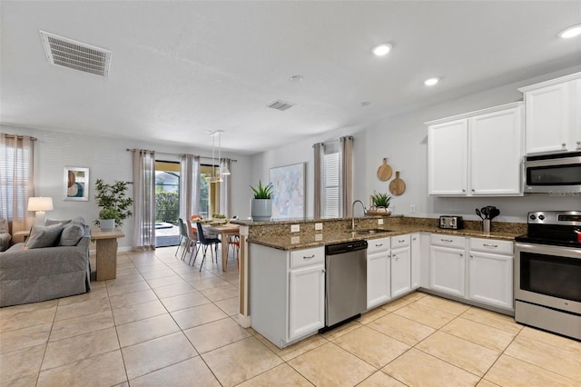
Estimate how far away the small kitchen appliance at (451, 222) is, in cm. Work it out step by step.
Edges: (438, 222), (464, 222)
Actual size ≈ 33.7 cm
Size in the image = 464 − 438 = 26 px
Focal length ≈ 260 px
Distance from the camera = focal length × actual size ÷ size in the image = 260 × 33.7 ÷ 26 = 337.0 cm
